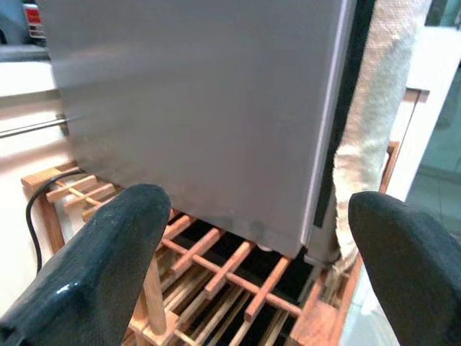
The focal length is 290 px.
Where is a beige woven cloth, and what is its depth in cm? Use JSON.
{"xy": [397, 19], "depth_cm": 19.1}
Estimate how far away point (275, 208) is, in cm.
29.6
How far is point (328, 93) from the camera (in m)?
0.222
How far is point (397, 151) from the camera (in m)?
0.686
